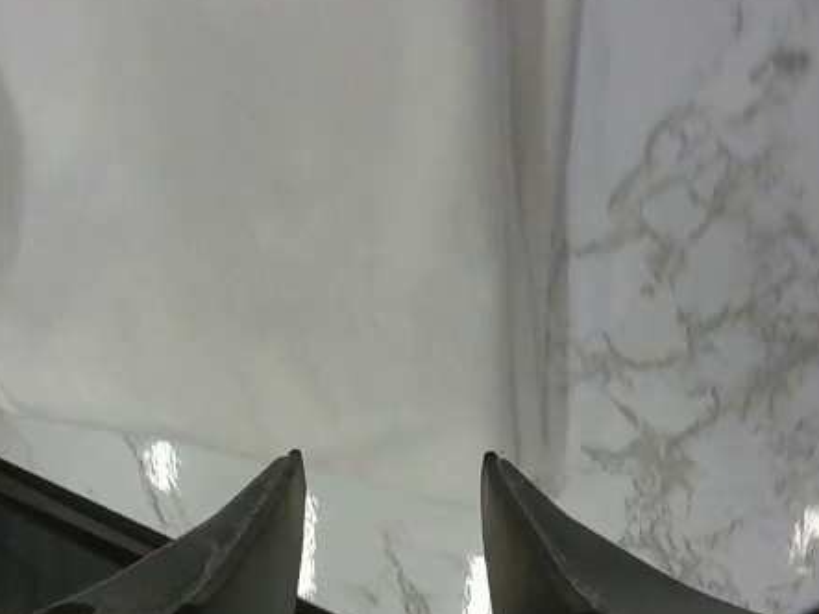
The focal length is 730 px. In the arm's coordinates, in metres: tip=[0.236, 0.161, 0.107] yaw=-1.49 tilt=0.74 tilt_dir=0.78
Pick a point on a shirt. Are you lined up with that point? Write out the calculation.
Shirt: at (235, 208)
Where the gripper would land if lowered straight down: (548, 354)
Gap right in the image ≈ -0.090 m
Gap up in the image ≈ 0.044 m
Image right, in the arm's axes = (cos(yaw), sin(yaw)) = (cos(-1.49), sin(-1.49)) = (0.081, -0.997)
Image up, in the arm's axes = (-sin(yaw), cos(yaw)) = (0.997, 0.081)
Move = gap right × image right + gap up × image up = -0.090 × (0.081, -0.997) + 0.044 × (0.997, 0.081) = (0.037, 0.093) m
New position = tip + move = (0.236, 0.161) + (0.037, 0.093) = (0.273, 0.254) m
Distance to move = √(0.037² + 0.093²) = 0.100 m
Lined up (within 0.02 m)? 0.100 ≥ 0.02, so no
